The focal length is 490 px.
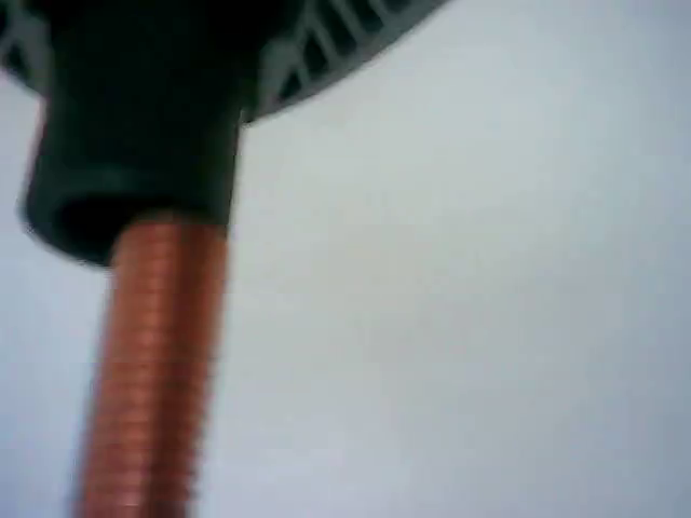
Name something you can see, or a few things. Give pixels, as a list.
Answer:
- black sleeve (131, 141)

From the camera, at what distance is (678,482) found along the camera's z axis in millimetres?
204

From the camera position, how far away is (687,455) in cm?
21.2

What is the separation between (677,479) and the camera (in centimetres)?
20.5
